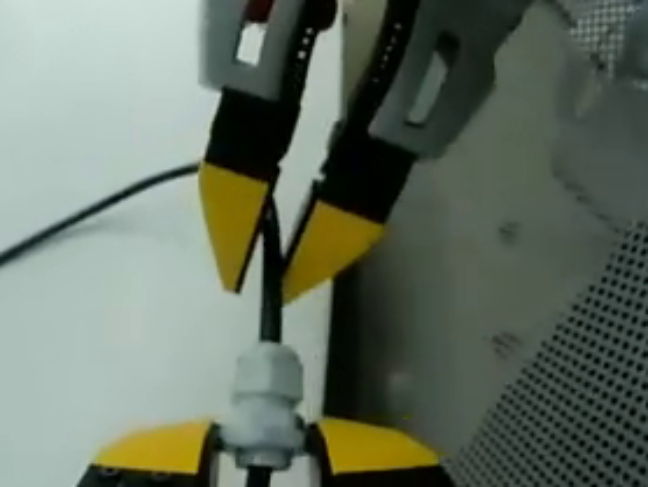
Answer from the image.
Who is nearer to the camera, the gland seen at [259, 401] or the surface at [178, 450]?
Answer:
The surface at [178, 450] sits closer.
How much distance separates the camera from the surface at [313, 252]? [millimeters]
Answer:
Roughly 137 mm.
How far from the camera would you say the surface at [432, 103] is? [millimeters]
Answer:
It's roughly 117 mm from the lens.
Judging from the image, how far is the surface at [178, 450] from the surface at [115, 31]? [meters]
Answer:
My estimate is 0.430 m.
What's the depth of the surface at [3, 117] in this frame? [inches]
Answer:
Looks like 12.7 in.
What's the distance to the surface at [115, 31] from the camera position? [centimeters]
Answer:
That's 40.4 cm.
